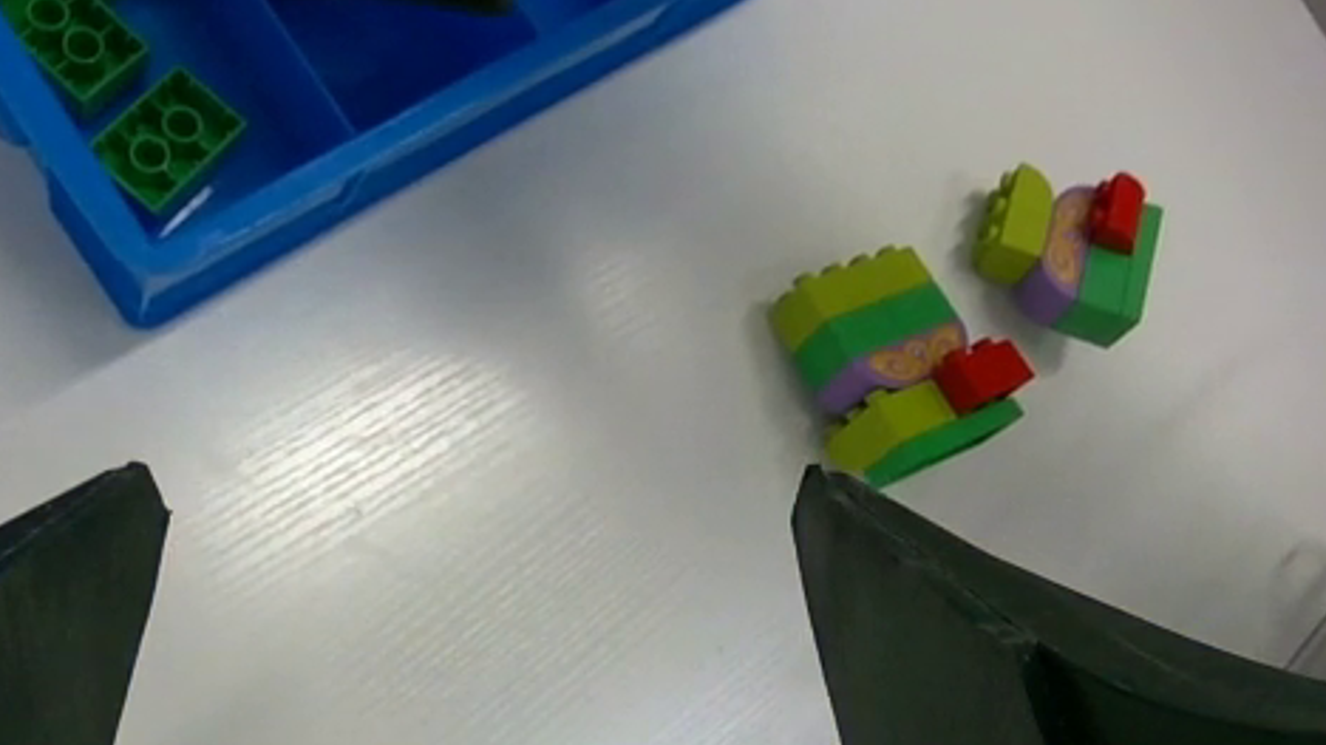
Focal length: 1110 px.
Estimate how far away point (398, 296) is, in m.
0.42
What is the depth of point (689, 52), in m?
0.50
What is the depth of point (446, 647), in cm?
39.9
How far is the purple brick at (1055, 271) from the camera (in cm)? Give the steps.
Physical size ≈ 6.2 cm
Endpoints: (1034, 317), (1093, 195)
Size in pixels = √((1093 − 1034)² + (317 − 195)²) = 136 px
Distance from the camera = focal length × physical size ÷ size in pixels = 1110 × 6.2 ÷ 136 = 50.6 cm
